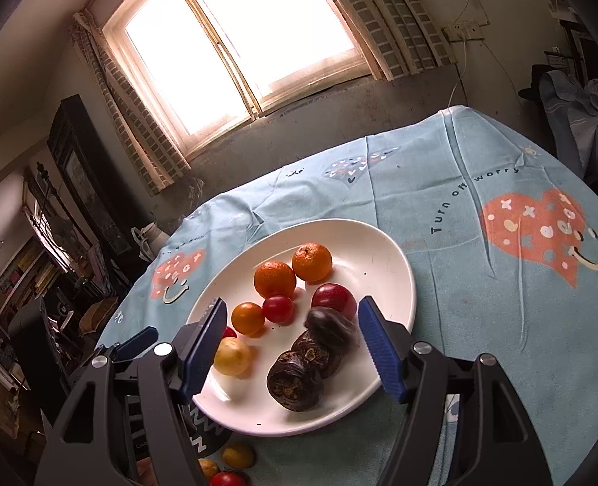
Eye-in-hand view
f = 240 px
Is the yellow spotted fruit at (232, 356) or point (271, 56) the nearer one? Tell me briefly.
Looks like the yellow spotted fruit at (232, 356).
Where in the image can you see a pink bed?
I can't find the pink bed in this picture.
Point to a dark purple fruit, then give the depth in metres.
(330, 328), 0.173m
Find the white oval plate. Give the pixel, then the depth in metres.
(380, 254), 0.237m
